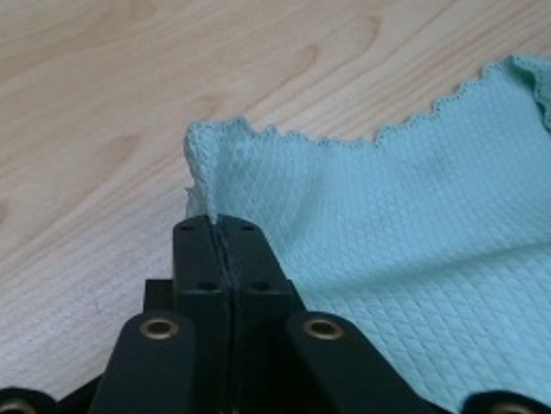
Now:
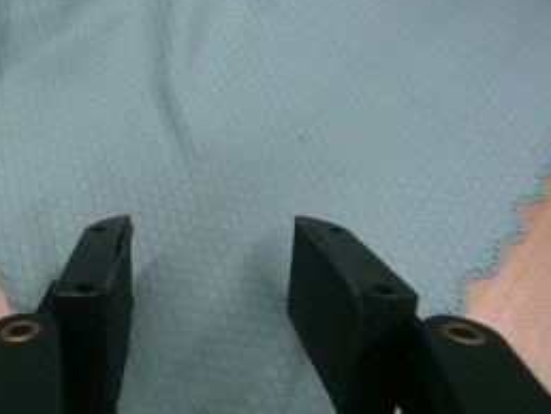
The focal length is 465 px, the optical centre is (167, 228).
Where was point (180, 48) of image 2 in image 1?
out of view
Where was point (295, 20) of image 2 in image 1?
out of view
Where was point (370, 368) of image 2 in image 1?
on the gripper
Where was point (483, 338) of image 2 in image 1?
on the gripper
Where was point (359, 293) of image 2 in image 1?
on the gripper
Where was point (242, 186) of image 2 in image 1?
out of view
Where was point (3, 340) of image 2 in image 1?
on the gripper
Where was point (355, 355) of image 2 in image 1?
on the gripper
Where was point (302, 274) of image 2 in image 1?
on the gripper
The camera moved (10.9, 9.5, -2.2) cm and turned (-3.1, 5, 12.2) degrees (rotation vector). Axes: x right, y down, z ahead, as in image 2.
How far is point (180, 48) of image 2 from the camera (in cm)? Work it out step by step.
Match in image 1: out of view, so can't triangulate
Estimated depth: about 14.4 cm
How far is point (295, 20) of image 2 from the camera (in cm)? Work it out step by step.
Match in image 1: out of view, so can't triangulate
Estimated depth: about 14.9 cm
